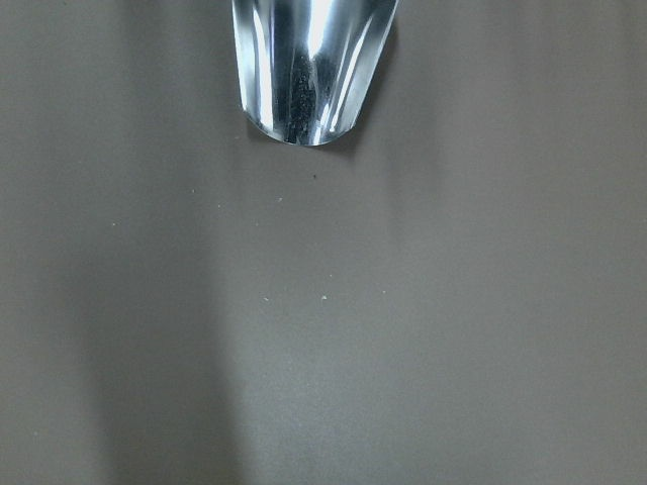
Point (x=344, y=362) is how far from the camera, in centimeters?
31.3

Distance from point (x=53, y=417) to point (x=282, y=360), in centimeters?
15.4

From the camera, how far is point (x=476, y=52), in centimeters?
30.4

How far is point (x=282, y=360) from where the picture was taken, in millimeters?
311

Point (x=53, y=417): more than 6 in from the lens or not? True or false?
True.

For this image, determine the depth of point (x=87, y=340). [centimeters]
30.3

